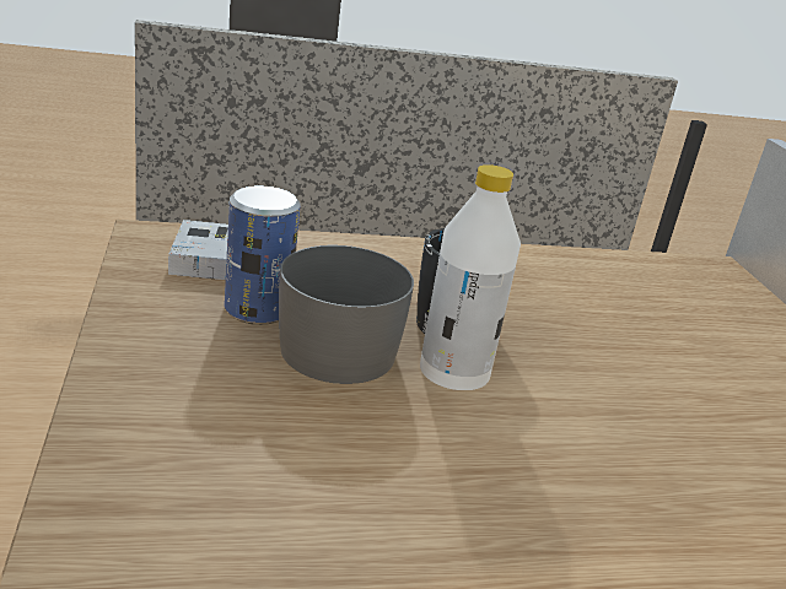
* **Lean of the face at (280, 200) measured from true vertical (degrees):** 90°
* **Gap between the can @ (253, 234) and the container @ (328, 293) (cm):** 1.0 centimetres
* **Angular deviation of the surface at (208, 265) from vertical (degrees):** 0°
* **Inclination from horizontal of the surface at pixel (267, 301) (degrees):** 90°
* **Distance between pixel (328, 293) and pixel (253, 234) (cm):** 10.3 centimetres
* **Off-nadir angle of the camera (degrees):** 62°
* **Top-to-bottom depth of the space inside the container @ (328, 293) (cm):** 8.1 centimetres
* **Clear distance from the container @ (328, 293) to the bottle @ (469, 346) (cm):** 1.8 centimetres
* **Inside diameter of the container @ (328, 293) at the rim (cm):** 11.8 centimetres
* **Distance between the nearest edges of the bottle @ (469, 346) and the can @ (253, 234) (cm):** 14.2 centimetres
